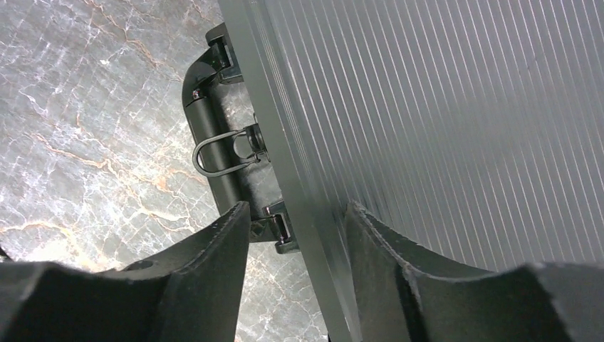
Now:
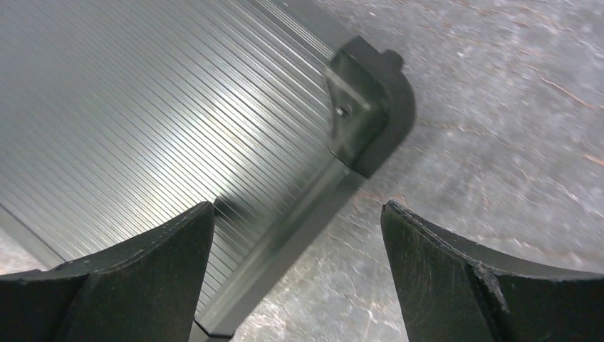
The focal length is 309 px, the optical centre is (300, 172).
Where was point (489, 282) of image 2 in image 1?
on the gripper
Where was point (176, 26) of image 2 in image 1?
out of view
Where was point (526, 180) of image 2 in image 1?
out of view
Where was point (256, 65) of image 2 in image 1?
out of view
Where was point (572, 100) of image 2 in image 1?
out of view
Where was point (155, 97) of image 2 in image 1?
out of view
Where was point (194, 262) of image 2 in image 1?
on the gripper
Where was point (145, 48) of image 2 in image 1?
out of view
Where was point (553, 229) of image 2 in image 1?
out of view
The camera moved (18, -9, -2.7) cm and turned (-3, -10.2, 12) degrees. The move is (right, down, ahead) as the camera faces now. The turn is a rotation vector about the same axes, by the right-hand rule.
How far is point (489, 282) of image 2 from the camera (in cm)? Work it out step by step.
Match in image 1: it moves with the camera, so can't triangulate
Depth by eye ≈ 6.5 cm
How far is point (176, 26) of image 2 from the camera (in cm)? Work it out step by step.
Match in image 1: out of view, so can't triangulate
Depth by eye ≈ 14.8 cm
